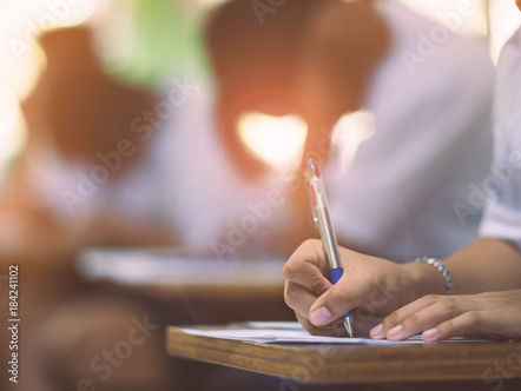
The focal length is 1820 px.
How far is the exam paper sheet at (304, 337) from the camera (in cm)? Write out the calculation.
Edges: (194, 335), (462, 337)
Actual size ≈ 18.5 cm
Size in pixels = √((462 - 194)² + (337 - 335)²) = 268 px
Distance from the camera = focal length × actual size / size in pixels = 1820 × 18.5 / 268 = 125.6 cm
